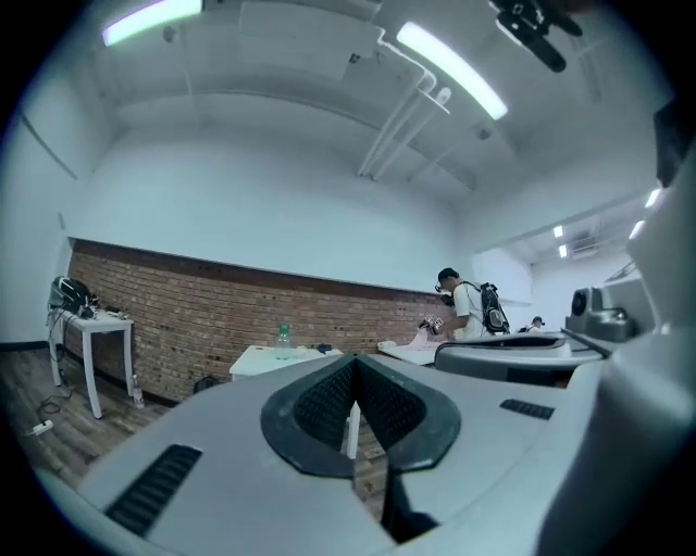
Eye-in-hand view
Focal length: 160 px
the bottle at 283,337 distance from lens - 1.0 metres
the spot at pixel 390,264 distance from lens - 1.7 metres
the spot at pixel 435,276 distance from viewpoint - 1.9 metres
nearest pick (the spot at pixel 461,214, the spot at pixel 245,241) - the spot at pixel 245,241
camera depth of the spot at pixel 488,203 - 1.9 metres
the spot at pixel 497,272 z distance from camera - 2.5 metres
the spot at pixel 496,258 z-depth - 2.6 metres
